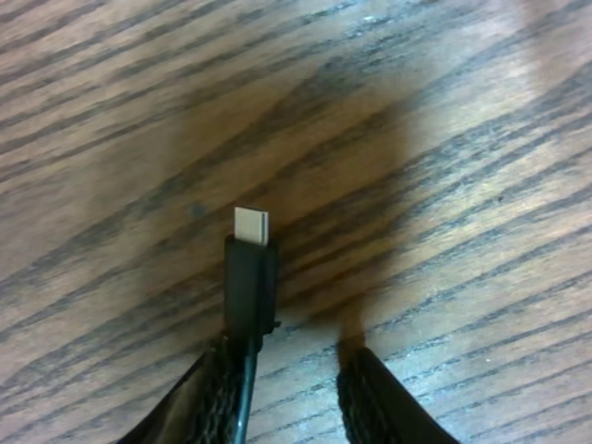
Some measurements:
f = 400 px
Operator: i need the depth for the spot at 170,304
(in centimeters)
Robot: 9.4 centimetres.
Operator: Where along the depth axis is the spot at 509,41, counting from the camera, in centimeters?
Robot: 7.7 centimetres.
Operator: what depth is the spot at 220,144 at
(in centimeters)
Robot: 8.4 centimetres.
Operator: How much distance lies between the spot at 382,292 and the spot at 396,101, point to point, in centimeters?
Robot: 4.2 centimetres.
Operator: How far off is the spot at 212,107 from whoever took this picture, in centimeters?
Robot: 8.2 centimetres.
Operator: distance from camera to the spot at 382,292, in centimeters?
Robot: 9.2 centimetres.
Operator: From this vantage point, how far off is the spot at 396,101, in centimeters?
Robot: 8.1 centimetres.
Operator: Tell me if the spot at 331,353 is beyond 20 centimetres from the camera.
Robot: Nope.
